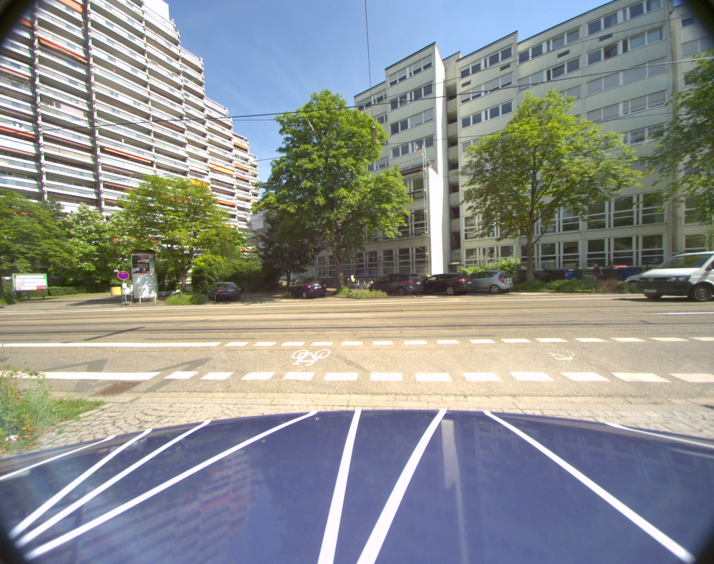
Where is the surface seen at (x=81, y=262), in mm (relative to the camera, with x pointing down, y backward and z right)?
(-2798, -32067, -35344)

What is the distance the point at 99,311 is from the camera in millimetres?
16447

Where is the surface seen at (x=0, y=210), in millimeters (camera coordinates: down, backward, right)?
(-6174, -20956, -29934)

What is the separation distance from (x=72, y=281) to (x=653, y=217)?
64.9 meters

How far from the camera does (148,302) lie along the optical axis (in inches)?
789

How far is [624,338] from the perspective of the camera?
5.76 m

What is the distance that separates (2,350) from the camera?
6.86 m

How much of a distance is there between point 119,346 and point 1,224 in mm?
31035

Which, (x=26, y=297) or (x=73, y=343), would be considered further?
(x=26, y=297)

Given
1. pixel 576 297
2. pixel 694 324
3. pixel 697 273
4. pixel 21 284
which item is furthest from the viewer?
pixel 21 284

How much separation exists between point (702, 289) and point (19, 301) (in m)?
47.8

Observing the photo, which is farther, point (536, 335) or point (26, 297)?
point (26, 297)

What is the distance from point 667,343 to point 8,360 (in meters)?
15.0

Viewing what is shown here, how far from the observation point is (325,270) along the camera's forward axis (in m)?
31.9

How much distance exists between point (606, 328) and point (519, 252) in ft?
74.0

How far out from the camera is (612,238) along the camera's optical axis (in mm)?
23718

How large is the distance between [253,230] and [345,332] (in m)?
33.1

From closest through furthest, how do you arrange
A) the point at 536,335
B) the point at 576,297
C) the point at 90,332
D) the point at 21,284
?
the point at 536,335
the point at 90,332
the point at 576,297
the point at 21,284

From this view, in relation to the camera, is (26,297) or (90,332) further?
(26,297)

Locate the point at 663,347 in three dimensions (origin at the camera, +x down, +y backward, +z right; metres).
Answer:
(1.27, -5.06, 6.15)

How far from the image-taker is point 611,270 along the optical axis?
2058 cm

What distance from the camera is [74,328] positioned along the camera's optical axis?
32.7 feet

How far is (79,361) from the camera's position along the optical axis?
5789 mm
